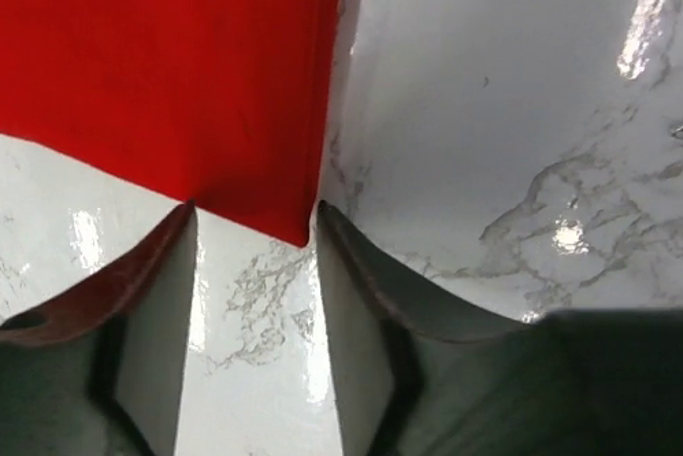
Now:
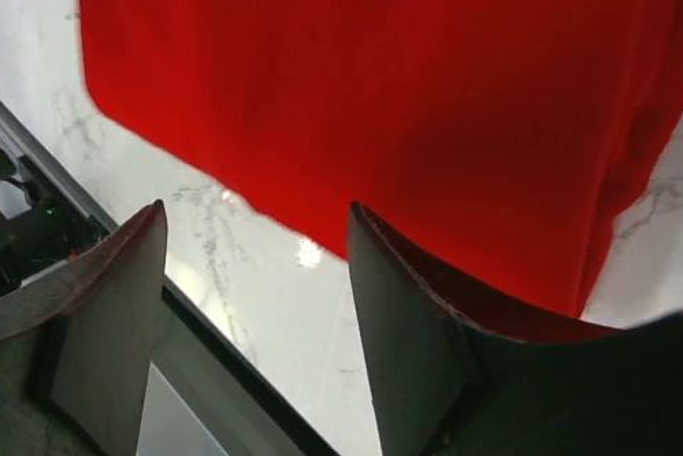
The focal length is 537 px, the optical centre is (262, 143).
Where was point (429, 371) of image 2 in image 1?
on the gripper
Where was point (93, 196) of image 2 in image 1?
out of view
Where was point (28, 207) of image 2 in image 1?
out of view
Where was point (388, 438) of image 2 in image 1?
on the gripper
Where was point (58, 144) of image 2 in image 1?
out of view
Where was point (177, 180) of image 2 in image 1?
out of view
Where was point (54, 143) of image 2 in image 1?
out of view
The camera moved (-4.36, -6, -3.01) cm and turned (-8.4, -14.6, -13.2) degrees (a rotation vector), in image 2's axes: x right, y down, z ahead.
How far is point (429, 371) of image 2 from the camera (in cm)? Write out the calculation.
Match in image 1: it moves with the camera, so can't triangulate
Depth ≈ 7.8 cm
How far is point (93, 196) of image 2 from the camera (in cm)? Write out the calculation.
Match in image 1: out of view, so can't triangulate
Depth ≈ 47.8 cm
